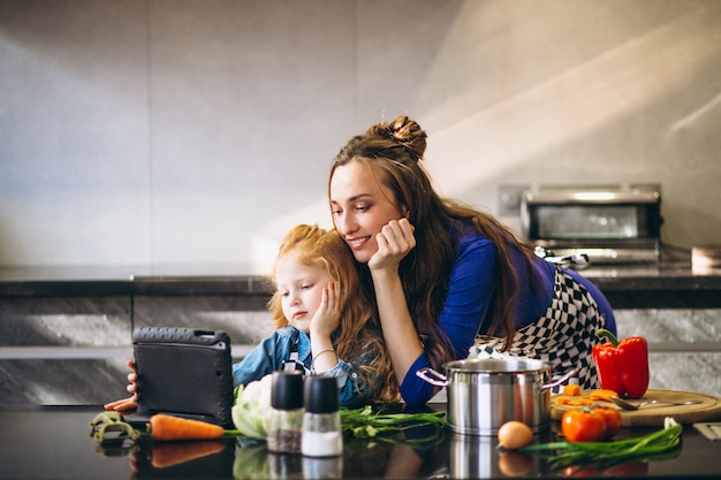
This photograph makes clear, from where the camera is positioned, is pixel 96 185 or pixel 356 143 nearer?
pixel 356 143

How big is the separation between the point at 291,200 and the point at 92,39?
1.03 m

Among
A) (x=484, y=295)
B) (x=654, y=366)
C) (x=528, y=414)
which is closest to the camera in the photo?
(x=528, y=414)

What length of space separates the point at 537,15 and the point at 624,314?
136cm

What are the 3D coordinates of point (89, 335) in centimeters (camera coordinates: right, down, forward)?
(-88, 31, 318)

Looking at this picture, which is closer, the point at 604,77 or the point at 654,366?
the point at 654,366

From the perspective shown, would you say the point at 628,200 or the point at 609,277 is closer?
the point at 609,277

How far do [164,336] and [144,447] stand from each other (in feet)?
0.59

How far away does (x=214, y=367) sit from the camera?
5.13 ft

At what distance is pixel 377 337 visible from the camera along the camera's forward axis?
1.95 m

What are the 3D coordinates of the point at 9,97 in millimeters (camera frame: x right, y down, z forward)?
(-1420, -578, 3957)

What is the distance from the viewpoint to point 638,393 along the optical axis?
1831 mm

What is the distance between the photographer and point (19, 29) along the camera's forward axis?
394cm

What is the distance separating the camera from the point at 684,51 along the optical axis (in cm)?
384

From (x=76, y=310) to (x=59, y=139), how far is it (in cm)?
104

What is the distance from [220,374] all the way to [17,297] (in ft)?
6.07

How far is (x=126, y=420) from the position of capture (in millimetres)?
1641

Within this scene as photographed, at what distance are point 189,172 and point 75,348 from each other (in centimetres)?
103

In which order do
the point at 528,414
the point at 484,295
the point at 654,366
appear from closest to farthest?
the point at 528,414
the point at 484,295
the point at 654,366

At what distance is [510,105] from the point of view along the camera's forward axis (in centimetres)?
388

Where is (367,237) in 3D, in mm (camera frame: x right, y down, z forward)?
(16, -5, 2035)

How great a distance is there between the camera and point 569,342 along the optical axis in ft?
7.88

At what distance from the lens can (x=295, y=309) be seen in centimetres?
196
